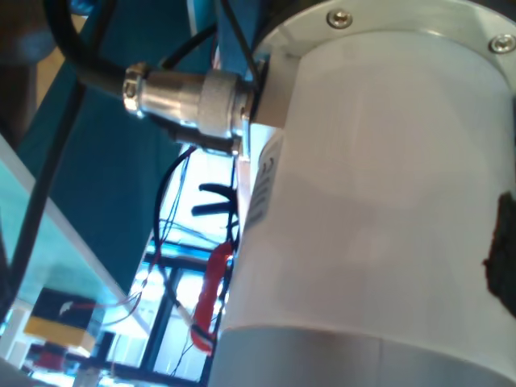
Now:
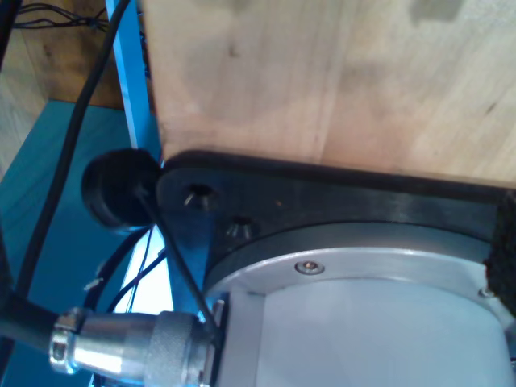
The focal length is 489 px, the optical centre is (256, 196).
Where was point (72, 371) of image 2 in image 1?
[141, 114]
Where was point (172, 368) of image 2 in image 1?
[220, 109]
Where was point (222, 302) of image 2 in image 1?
[263, 61]
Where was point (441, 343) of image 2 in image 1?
[448, 82]
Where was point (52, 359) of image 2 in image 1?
[125, 100]
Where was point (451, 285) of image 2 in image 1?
[464, 37]
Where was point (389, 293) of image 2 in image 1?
[408, 41]
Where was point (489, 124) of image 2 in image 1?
out of view
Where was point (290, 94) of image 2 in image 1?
out of view
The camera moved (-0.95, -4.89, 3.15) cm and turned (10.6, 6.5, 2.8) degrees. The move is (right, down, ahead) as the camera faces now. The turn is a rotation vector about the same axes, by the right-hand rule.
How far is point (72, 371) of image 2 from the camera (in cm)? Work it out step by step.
Match in image 1: (141, 114)
Lens distortion: small
Without the rotation = (141, 114) rotated by (-10.6, -6.5, -2.8) degrees = (81, 211)
Shift in y = 211 - 371 = -160 px
Pixels from centre = 211 - 196 = 15 px
Depth = (focal length · move down - pixels from centre · move ahead) / shift = (489 · (-4.89) - 15 · 3.15) / (-160) = (-2391.21 - 47.25) / (-160) = -2438.46 / (-160) = 15.2 cm
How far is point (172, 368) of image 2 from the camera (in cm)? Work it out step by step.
Match in image 1: (220, 109)
Lens distortion: small
Without the rotation = (220, 109) rotated by (-10.6, -6.5, -2.8) degrees = (162, 203)
Shift in y = 203 - 368 = -165 px
Pixels from centre = 203 - 196 = 7 px
Depth = (focal length · move down - pixels from centre · move ahead) / shift = (489 · (-4.89) - 7 · 3.15) / (-165) = (-2391.21 - 22.05) / (-165) = -2413.26 / (-165) = 14.6 cm
